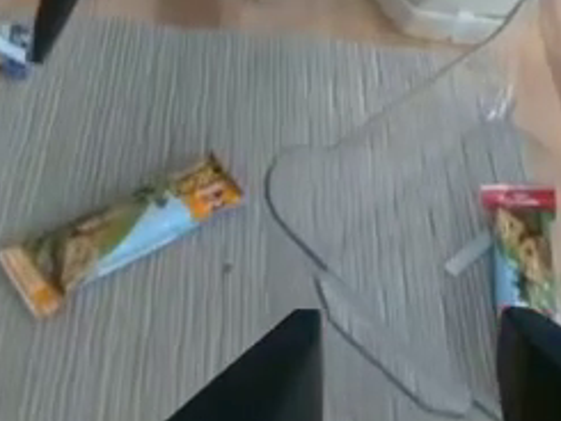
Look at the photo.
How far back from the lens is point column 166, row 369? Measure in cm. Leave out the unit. 35.8
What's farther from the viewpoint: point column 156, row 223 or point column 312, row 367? point column 156, row 223
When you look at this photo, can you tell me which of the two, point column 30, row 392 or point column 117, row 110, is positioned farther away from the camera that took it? point column 117, row 110
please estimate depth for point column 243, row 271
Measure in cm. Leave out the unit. 39.5
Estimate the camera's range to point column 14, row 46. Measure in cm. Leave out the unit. 46.7
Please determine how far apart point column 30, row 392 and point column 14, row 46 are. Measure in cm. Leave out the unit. 22.5
